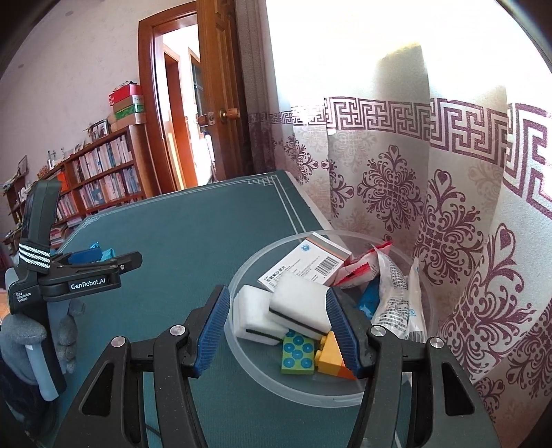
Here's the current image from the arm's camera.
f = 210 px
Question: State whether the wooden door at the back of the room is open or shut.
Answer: The wooden door is open.

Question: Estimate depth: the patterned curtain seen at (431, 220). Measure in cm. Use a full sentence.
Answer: From the lens, the patterned curtain seen at (431, 220) is about 18.1 cm away.

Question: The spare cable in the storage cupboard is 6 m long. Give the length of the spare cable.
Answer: 6 m

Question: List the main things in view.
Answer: Clear bowl of assorted items, dark green table, patterned curtains, bookshelf, wooden door, robot grippers

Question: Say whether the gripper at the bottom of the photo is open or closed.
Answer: The gripper is open.

